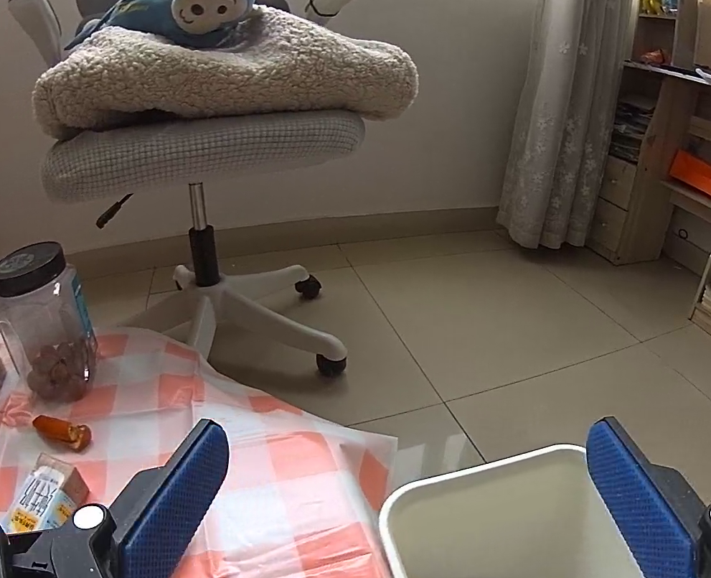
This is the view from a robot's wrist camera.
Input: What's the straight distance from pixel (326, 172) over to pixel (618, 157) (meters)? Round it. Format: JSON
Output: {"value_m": 0.98}
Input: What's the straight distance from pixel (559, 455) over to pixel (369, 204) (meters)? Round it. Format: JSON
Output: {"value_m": 1.16}
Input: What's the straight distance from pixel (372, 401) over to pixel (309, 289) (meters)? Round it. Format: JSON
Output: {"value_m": 0.40}
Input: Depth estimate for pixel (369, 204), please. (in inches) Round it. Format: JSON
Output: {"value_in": 56}
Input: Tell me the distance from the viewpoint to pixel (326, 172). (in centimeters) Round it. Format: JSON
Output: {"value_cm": 134}
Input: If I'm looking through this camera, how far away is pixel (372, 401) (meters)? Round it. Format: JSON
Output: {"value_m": 0.82}
